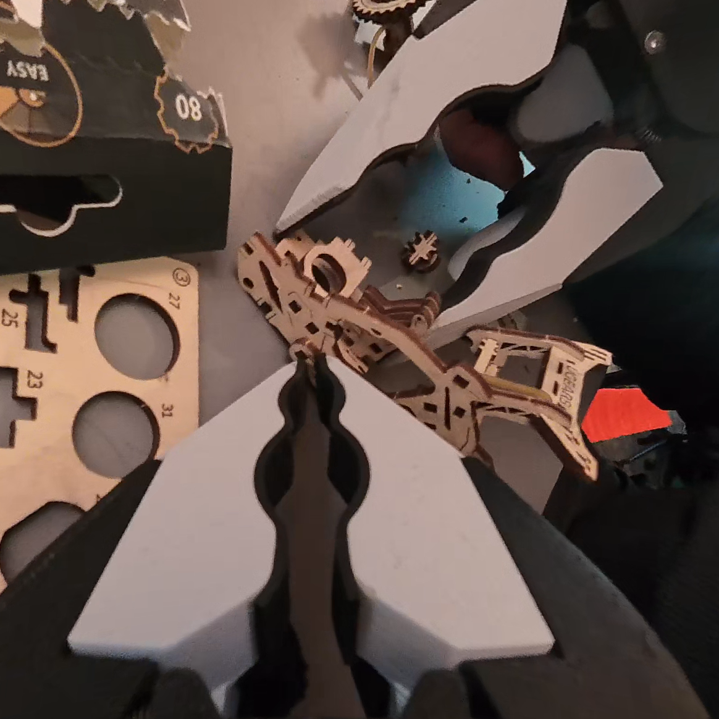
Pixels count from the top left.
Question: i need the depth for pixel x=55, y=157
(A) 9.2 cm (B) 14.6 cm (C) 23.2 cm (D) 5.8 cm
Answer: A

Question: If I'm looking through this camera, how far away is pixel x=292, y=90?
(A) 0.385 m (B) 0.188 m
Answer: B

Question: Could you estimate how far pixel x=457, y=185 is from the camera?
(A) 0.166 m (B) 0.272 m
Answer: B

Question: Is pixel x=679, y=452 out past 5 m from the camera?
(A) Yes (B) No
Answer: B

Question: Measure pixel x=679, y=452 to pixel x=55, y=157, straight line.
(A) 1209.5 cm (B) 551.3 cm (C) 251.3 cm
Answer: C

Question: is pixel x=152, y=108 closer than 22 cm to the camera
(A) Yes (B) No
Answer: A

